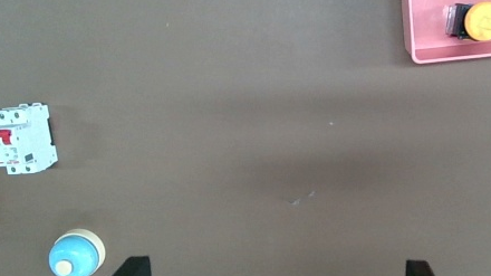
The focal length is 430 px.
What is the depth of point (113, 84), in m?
0.53
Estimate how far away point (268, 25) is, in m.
0.51
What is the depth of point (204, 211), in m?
0.56
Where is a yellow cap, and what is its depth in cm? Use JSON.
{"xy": [484, 16], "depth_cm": 42.8}
